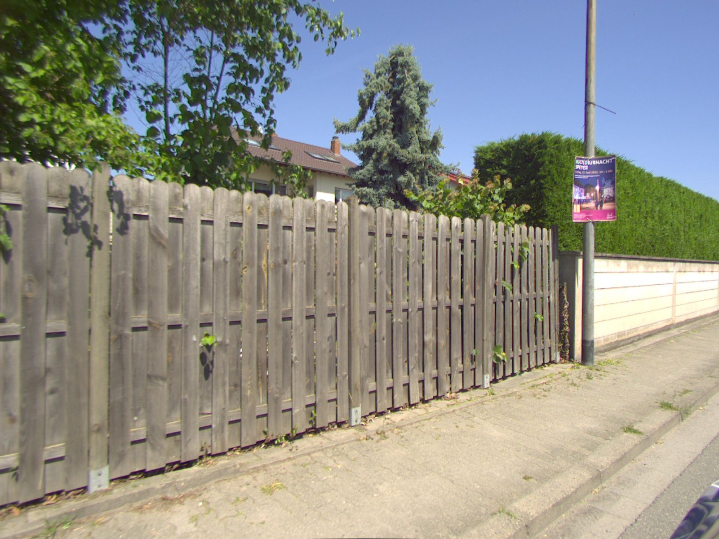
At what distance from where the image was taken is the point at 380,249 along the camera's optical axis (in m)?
4.07

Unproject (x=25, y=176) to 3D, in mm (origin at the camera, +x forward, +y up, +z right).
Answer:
(2464, 489, -1823)

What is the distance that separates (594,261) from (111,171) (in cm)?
645

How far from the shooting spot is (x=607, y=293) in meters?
7.09

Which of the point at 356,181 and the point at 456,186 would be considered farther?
the point at 356,181

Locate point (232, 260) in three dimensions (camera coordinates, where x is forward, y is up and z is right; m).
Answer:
(3.23, 0.06, -0.91)

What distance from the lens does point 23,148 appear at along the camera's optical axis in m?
17.3

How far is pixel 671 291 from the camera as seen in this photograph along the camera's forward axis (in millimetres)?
9528

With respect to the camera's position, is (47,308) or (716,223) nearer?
(47,308)

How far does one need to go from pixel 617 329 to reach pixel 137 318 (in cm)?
743

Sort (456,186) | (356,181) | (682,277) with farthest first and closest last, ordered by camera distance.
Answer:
(356,181), (682,277), (456,186)

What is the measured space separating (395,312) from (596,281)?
429 centimetres

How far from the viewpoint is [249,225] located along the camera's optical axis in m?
3.27

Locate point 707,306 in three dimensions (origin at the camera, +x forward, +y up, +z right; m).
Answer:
(11.94, -0.95, 9.44)

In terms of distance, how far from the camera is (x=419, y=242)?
4.41m

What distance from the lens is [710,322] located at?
1067 cm

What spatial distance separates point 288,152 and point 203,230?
138 centimetres

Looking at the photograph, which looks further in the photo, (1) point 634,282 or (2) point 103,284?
(1) point 634,282

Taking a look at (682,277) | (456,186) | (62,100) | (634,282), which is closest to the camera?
(62,100)

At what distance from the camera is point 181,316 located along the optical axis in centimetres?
300

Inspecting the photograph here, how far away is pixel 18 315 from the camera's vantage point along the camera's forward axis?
2471 mm

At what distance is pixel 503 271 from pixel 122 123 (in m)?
4.11

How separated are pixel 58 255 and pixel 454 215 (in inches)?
158
